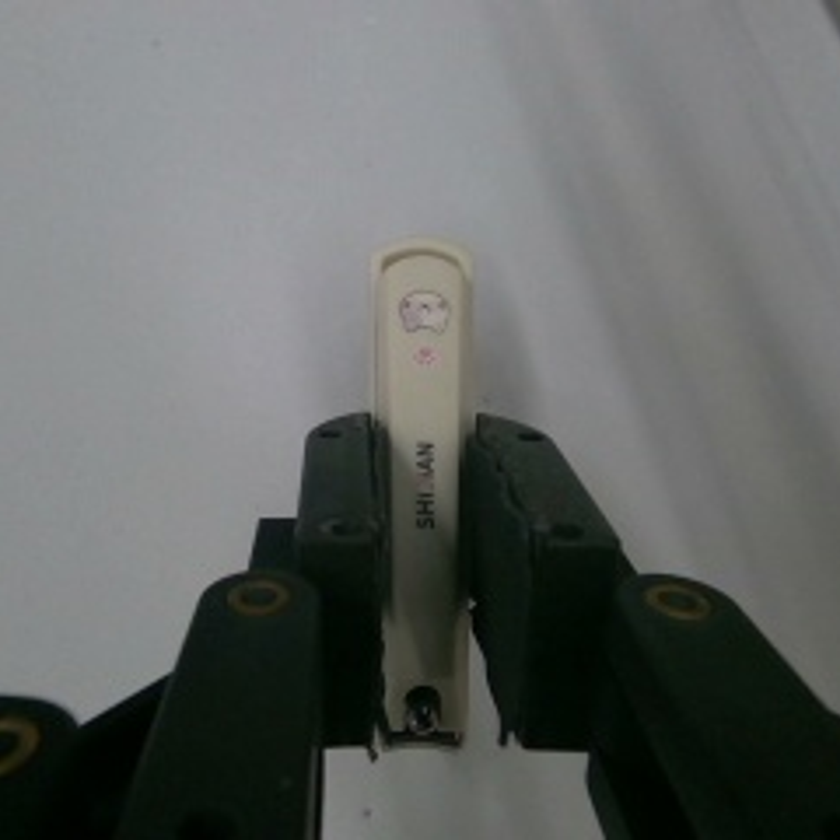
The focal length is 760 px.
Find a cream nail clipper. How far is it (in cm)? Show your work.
Location: (421, 435)
Edge pixels: (423, 243), (423, 743)
Size in pixels = 743 - 243 = 500 px
Real size ~ 5.9 cm
Depth = focal length * real size / size in pixels = 760 * 5.9 / 500 = 9.0 cm
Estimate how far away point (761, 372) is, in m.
0.134
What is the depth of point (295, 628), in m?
0.064
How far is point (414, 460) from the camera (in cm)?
8.9
